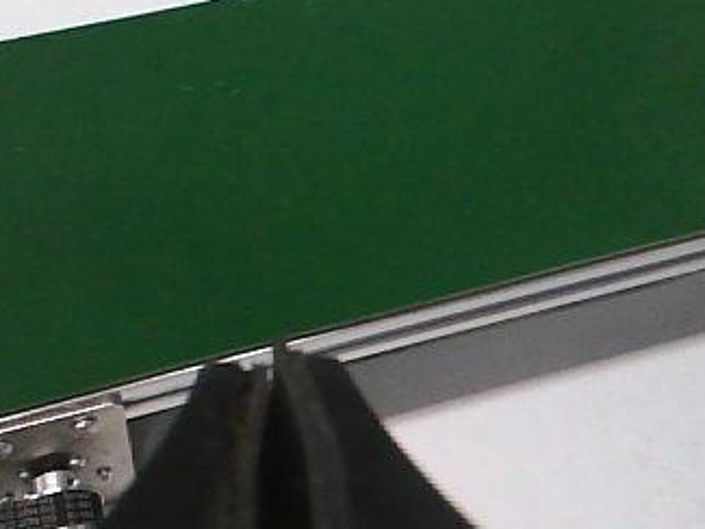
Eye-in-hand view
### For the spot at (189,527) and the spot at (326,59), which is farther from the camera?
The spot at (326,59) sits farther back.

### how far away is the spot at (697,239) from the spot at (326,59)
About 140 mm apart.

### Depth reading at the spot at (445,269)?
About 339 mm.

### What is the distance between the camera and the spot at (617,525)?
Approximately 371 mm.

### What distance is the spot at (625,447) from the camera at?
The spot at (625,447) sits about 387 mm away.

